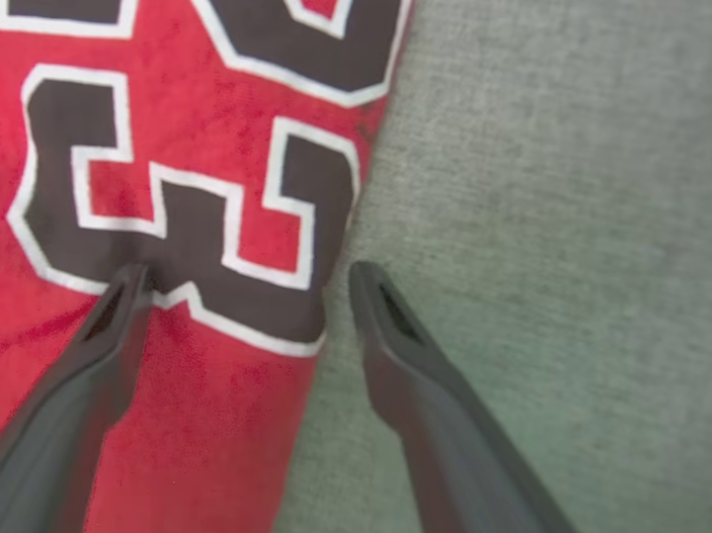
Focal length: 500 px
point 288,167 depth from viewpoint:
9.3 centimetres
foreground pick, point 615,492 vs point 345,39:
point 345,39
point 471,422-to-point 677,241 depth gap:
3.5 centimetres
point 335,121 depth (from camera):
9.8 centimetres
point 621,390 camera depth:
11.5 centimetres
